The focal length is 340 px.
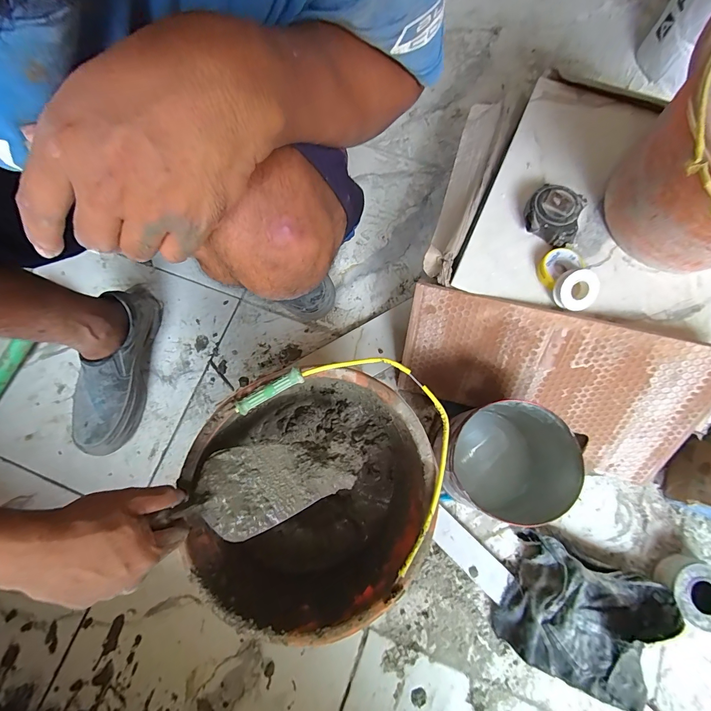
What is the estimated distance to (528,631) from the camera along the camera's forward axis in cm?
47.2

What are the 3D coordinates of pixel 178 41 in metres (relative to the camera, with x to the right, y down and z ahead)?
(-0.076, -0.135, 0.147)

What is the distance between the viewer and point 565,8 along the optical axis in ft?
2.648

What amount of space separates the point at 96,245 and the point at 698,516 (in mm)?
811

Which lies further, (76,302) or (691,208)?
(76,302)

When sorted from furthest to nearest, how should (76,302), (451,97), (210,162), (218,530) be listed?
1. (451,97)
2. (76,302)
3. (218,530)
4. (210,162)

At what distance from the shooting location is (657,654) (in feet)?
1.599

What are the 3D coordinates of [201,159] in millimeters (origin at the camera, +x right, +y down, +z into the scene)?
(-75, -95, 166)

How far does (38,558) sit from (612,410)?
2.077 feet

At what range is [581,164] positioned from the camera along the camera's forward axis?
0.536m

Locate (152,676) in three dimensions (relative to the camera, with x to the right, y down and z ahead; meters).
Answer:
(-0.296, 0.468, 0.501)

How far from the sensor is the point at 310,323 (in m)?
0.619

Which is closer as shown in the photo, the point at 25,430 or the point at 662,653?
the point at 662,653

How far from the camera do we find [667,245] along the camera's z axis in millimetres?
406

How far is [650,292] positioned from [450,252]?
27.1 centimetres

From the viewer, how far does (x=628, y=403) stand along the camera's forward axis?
18.31 inches

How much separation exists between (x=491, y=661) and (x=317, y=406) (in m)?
0.447

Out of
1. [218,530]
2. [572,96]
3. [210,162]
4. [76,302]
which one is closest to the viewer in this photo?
[210,162]

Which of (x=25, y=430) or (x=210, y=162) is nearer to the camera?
(x=210, y=162)

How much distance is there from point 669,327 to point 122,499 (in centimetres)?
62.9

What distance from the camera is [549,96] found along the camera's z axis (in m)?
0.553

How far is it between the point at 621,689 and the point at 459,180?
2.518 ft

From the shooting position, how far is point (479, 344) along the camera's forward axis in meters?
0.493
